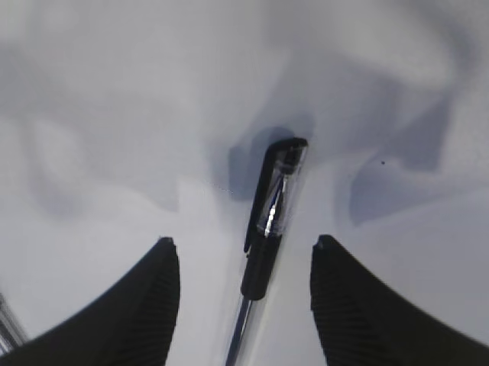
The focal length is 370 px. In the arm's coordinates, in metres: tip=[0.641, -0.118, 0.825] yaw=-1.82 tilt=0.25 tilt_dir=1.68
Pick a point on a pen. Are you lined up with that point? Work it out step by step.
Pen: at (286, 154)
Spot straight below the gripper: (253, 213)
Error right in the image: about 0.010 m
Error up in the image: about 0.025 m
Image right, in the arm's axes = (cos(yaw), sin(yaw)) = (cos(-1.82), sin(-1.82)) = (-0.247, -0.969)
Image up, in the arm's axes = (-sin(yaw), cos(yaw)) = (0.969, -0.247)
Move = error right * image right + error up * image up = 0.010 * (-0.247, -0.969) + 0.025 * (0.969, -0.247) = (0.022, -0.016) m
New position = tip + move = (0.641, -0.118) + (0.022, -0.016) = (0.663, -0.134) m
Length of the move = sqrt(0.022^2 + (-0.016)^2) = 0.027 m
Lined up (within 0.02 m)? 0.027 >= 0.02, so no
